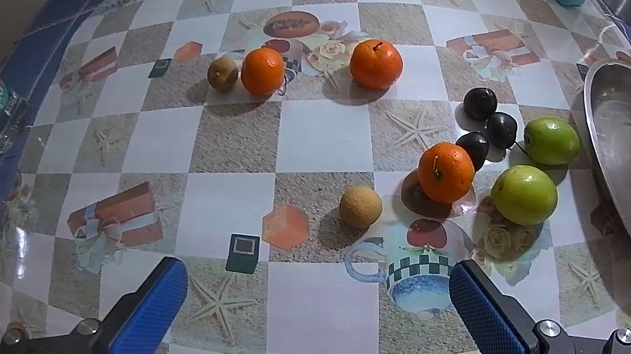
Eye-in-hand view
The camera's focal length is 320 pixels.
### What gripper opening do I need for the small tan round fruit near (360, 205)?
25 millimetres

